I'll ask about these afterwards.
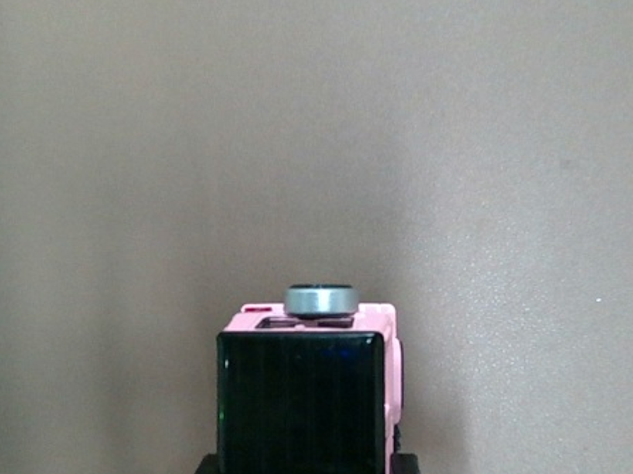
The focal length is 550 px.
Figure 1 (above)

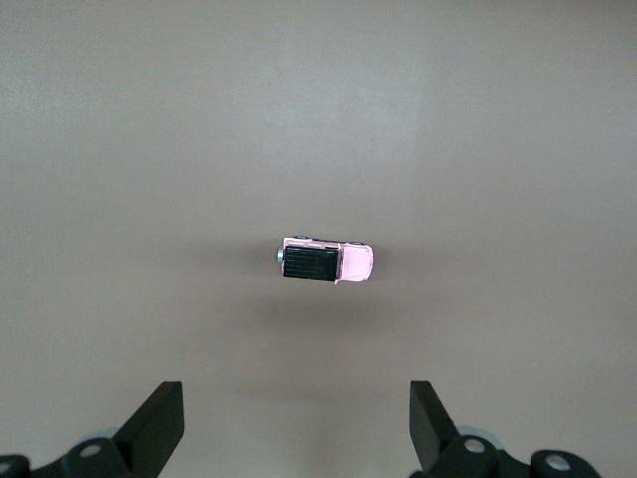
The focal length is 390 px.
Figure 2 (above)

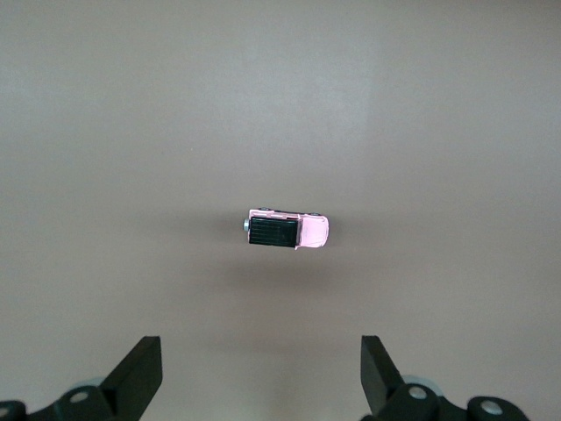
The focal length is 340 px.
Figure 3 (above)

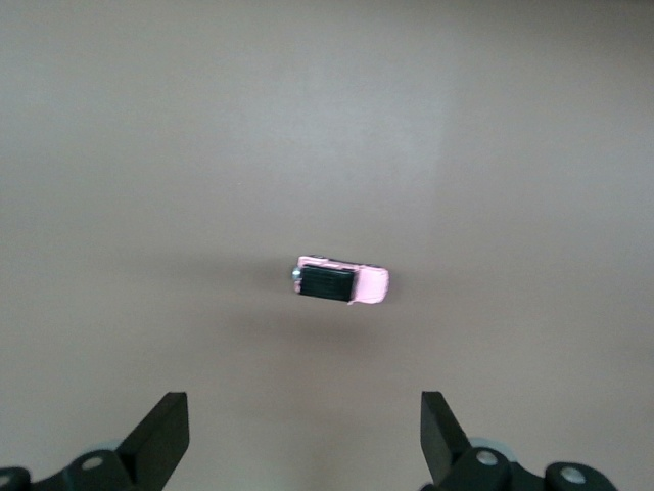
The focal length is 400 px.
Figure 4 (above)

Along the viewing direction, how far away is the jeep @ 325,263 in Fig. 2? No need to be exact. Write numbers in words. forty-six centimetres
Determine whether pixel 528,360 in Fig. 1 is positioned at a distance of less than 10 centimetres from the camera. no
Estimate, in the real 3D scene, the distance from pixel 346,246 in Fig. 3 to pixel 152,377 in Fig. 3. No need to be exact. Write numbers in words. forty-five centimetres
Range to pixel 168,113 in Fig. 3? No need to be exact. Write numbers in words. fifty-two centimetres
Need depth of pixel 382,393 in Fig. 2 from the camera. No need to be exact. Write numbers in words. sixty centimetres
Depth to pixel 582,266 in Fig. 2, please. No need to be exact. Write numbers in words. fifty-five centimetres
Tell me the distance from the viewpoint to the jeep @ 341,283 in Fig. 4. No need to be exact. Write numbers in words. forty-nine centimetres
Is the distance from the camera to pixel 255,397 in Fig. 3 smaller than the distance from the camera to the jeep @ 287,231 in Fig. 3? no
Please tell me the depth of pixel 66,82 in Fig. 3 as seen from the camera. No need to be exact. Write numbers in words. fifty-two centimetres
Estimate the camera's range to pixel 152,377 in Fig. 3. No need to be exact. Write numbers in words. fifteen centimetres
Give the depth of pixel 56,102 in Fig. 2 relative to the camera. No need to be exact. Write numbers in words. fifty-two centimetres
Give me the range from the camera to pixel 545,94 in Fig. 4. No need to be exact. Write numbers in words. fifty-four centimetres
